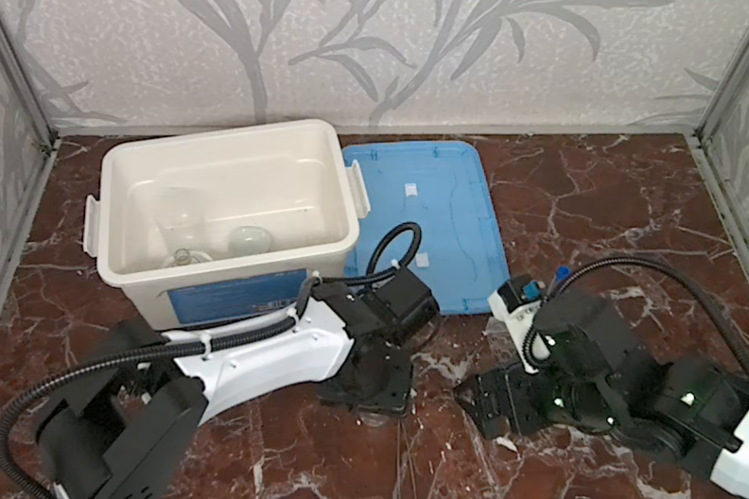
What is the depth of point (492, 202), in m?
1.124
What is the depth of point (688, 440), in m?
0.526
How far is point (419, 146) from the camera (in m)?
1.217
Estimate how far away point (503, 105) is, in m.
1.255
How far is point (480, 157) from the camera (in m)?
1.183
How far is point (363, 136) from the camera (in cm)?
124.0
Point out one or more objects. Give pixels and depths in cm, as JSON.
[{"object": "clear plastic beaker", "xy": [177, 215], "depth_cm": 101.8}, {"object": "white plastic bin", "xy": [217, 224], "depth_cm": 112.7}, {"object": "glass petri dish", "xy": [251, 240], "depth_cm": 106.9}]
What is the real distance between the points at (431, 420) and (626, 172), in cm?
56.6
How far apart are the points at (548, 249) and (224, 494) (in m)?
0.591
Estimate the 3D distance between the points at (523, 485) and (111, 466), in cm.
56.8
